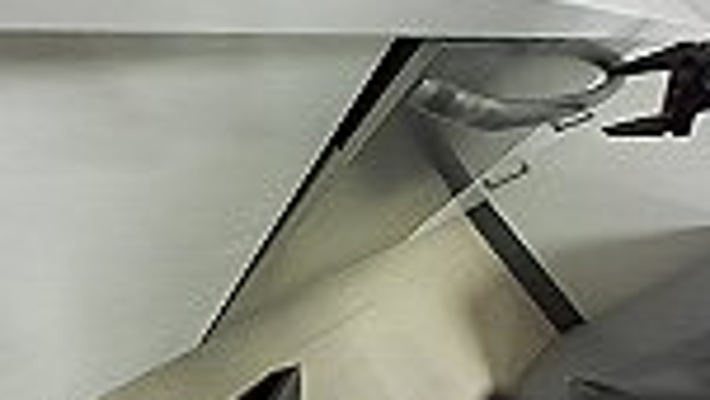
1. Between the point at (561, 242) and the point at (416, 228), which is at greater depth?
The point at (561, 242).
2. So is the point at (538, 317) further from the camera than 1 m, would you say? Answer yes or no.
Yes.
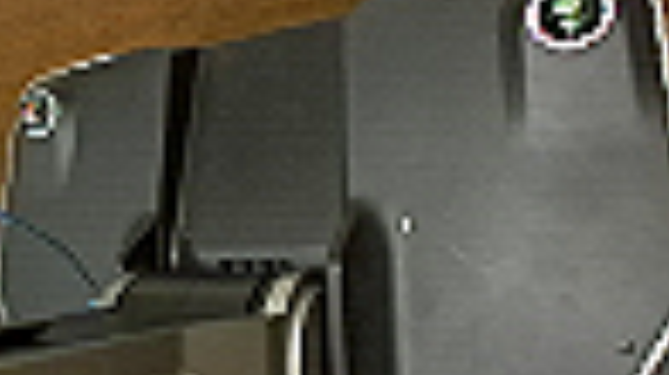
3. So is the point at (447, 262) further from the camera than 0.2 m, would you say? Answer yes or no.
Yes.
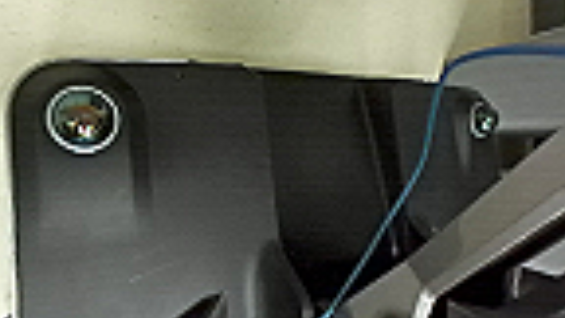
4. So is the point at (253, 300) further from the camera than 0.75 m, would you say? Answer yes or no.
No.
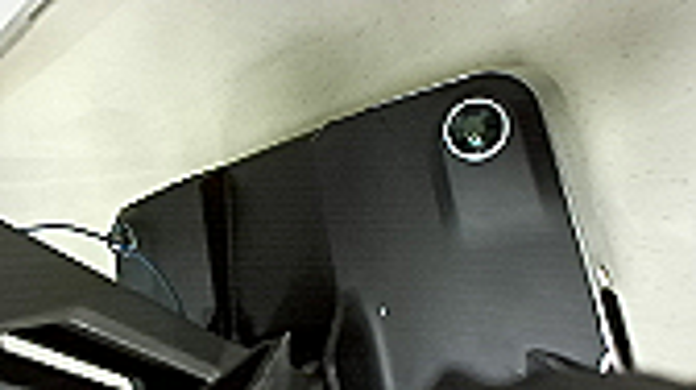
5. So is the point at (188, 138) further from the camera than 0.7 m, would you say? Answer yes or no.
Yes.
